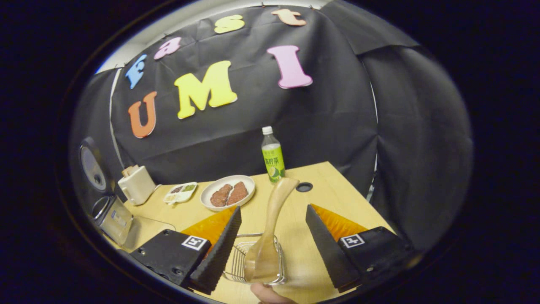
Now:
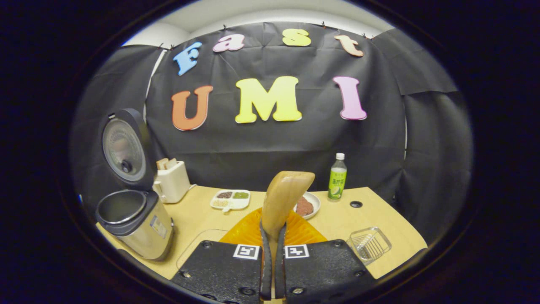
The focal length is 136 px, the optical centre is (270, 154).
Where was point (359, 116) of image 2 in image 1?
[303, 82]
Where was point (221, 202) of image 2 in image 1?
[171, 197]
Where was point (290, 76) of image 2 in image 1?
[222, 60]
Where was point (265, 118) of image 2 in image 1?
[202, 108]
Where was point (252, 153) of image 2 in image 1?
[197, 145]
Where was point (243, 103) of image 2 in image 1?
[182, 99]
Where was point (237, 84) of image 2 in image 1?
[175, 83]
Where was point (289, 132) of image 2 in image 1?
[228, 116]
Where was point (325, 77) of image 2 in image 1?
[260, 52]
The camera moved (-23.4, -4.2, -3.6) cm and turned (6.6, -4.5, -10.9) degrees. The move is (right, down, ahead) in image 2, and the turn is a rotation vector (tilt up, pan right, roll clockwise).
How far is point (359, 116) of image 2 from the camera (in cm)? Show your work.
Match in image 1: (303, 82)
Lens distortion: too large to triangulate
Depth by eye ~ 66.5 cm
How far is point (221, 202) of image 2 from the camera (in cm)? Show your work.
Match in image 1: (171, 197)
Lens distortion: too large to triangulate
Depth by eye ~ 50.6 cm
